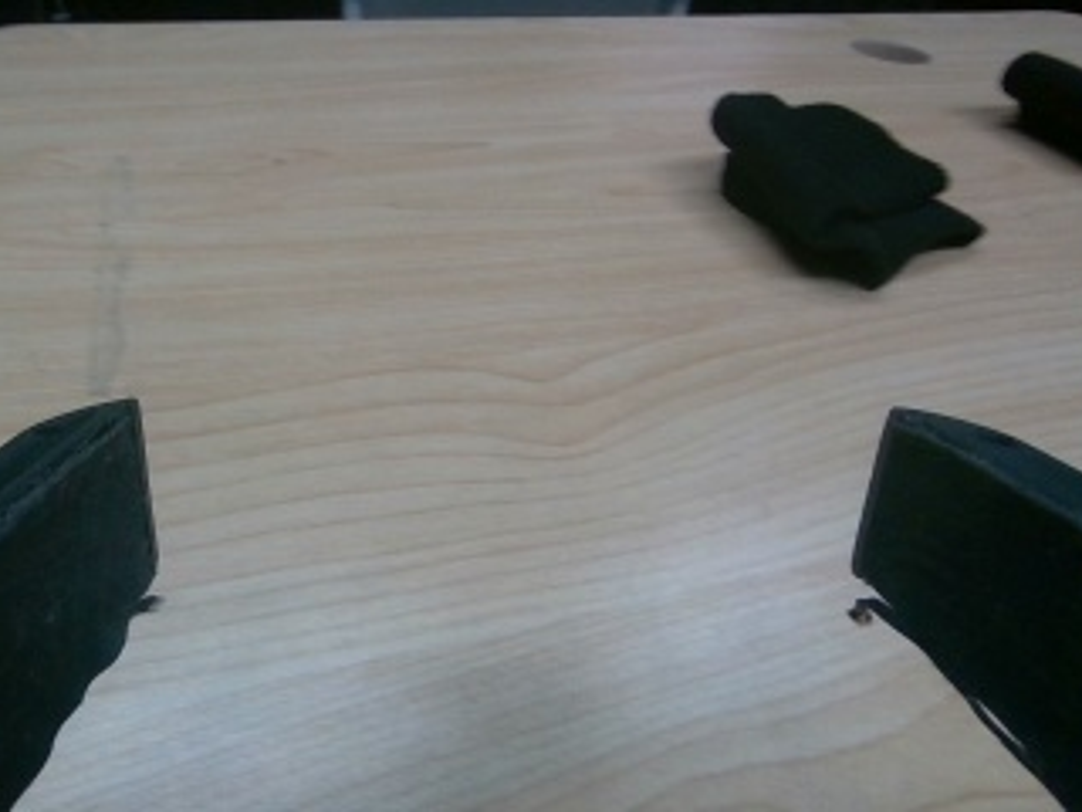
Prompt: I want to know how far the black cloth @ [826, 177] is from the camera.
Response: 25.9 cm.

